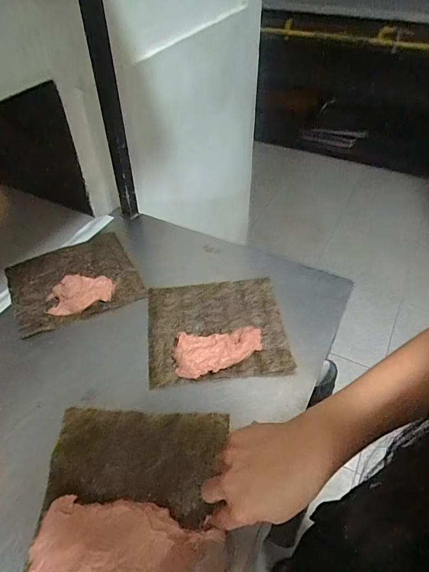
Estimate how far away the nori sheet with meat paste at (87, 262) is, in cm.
66.2
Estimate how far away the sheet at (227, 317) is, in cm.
59.1
